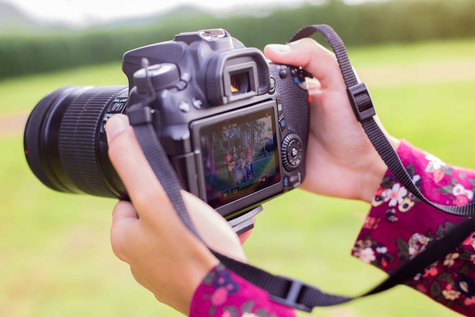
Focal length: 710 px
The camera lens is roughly 7.3 cm across.
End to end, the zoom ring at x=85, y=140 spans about 6.9 cm.
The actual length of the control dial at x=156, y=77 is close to 2.6 cm.
